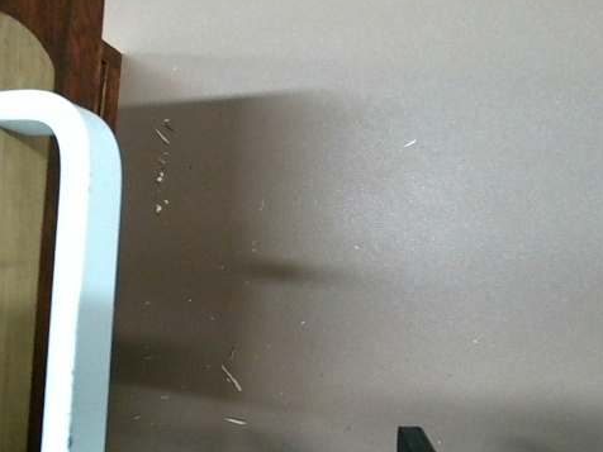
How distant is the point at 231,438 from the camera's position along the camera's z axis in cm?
25.4

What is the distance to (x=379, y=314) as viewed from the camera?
23.7 cm

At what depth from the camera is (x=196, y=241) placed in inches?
10.72

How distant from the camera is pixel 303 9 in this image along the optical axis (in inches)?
10.48

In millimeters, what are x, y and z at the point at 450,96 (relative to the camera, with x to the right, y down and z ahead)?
(70, -61, 237)

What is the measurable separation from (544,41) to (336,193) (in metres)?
0.115

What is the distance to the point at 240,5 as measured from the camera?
0.278m

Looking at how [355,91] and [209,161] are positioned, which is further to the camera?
[209,161]

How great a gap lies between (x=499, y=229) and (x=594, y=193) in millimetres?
41

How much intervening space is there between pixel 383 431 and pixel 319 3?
21.9 centimetres

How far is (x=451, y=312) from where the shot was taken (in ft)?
0.743

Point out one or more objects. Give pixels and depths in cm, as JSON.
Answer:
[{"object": "handle", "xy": [81, 328], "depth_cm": 10.4}]

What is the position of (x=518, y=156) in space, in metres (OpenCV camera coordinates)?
(0.098, -0.031, 0.225)

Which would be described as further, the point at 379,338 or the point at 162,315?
the point at 162,315

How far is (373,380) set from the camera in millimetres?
234

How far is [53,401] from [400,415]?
0.557 ft

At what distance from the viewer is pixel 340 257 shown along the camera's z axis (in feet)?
0.807

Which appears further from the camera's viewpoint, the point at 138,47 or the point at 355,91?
the point at 138,47
